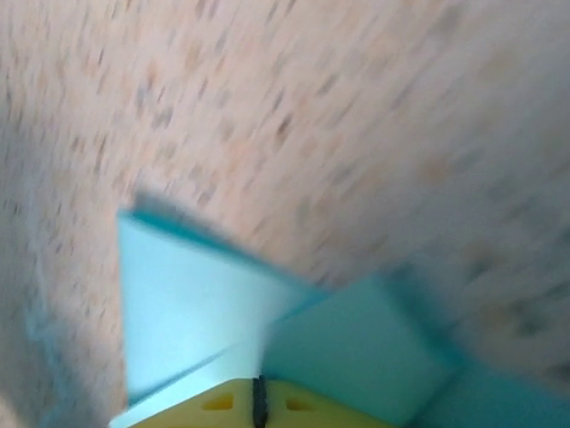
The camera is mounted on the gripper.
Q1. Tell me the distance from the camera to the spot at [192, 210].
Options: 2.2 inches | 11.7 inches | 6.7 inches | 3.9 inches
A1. 3.9 inches

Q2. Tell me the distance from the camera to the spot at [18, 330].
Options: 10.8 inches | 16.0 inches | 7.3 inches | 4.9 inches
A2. 7.3 inches

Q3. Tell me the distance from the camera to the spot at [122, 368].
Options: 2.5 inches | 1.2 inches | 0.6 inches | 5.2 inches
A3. 5.2 inches

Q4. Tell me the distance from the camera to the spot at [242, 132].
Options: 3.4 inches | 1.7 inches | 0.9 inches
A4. 3.4 inches

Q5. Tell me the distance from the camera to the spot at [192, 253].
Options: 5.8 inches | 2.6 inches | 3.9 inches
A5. 3.9 inches

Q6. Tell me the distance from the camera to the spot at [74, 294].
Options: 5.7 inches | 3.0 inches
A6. 5.7 inches

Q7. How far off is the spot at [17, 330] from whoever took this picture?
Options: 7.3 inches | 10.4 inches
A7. 7.3 inches

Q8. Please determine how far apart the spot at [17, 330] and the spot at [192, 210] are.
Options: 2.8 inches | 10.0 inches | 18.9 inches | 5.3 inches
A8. 5.3 inches

